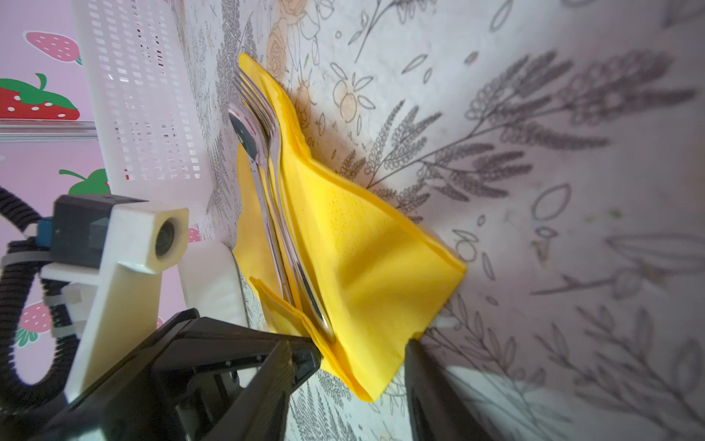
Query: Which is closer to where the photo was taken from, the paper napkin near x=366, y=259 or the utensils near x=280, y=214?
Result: paper napkin
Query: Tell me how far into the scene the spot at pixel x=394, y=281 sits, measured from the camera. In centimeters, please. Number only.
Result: 9.3
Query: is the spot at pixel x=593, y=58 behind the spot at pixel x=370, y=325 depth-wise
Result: No
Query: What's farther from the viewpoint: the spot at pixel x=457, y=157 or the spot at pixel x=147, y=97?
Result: spot at pixel x=147, y=97
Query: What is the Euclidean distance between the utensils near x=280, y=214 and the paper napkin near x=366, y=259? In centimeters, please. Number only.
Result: 9.0
